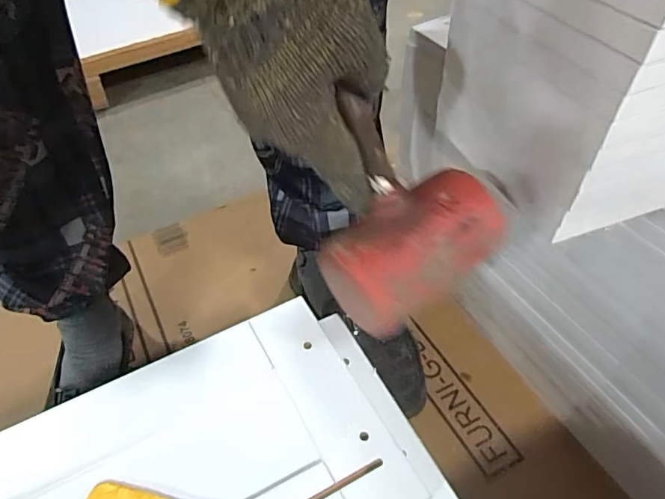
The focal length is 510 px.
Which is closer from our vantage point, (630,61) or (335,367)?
(630,61)

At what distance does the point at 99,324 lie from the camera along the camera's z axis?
0.541 metres

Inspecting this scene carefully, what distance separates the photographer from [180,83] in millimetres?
1315

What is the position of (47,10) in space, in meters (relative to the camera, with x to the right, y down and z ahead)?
(-0.221, -0.186, 0.373)

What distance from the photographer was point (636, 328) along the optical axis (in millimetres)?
432

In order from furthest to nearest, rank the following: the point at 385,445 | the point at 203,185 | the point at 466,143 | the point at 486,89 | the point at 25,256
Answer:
the point at 203,185 → the point at 25,256 → the point at 466,143 → the point at 486,89 → the point at 385,445

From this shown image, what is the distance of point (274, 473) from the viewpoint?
0.270 metres

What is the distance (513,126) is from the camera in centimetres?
32.8

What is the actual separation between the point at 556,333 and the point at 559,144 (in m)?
0.279

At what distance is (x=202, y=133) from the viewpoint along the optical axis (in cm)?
131.4

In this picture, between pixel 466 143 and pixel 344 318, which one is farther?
pixel 466 143

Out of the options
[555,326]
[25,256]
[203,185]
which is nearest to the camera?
[25,256]

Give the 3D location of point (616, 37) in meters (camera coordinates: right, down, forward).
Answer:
(0.127, -0.096, 0.242)

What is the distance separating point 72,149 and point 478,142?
33.7 centimetres

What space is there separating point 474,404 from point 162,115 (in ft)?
3.457

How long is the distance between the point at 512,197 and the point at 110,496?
0.305 metres

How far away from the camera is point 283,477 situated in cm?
26.8

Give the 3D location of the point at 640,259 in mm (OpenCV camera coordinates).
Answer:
(228, 8, 402)

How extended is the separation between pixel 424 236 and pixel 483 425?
0.352m

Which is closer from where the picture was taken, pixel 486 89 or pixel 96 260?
pixel 486 89

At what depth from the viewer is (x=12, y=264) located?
446 millimetres

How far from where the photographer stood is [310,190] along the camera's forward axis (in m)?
0.546

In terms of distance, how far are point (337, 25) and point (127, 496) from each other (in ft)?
0.823
